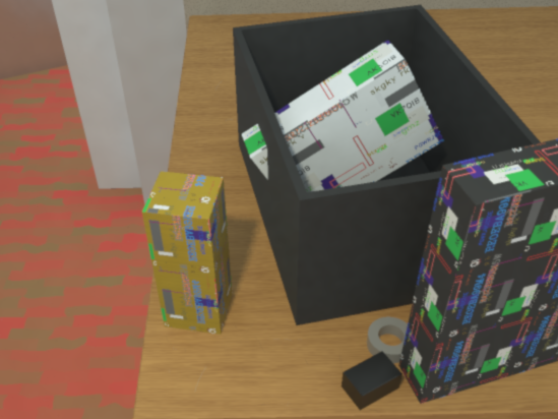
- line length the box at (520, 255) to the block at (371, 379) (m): 0.23
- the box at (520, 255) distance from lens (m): 0.64
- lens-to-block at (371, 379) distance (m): 0.76
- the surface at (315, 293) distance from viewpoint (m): 0.82
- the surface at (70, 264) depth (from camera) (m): 2.19
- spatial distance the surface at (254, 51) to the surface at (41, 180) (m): 1.73
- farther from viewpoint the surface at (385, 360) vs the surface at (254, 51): surface at (254, 51)
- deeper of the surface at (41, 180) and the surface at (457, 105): surface at (41, 180)
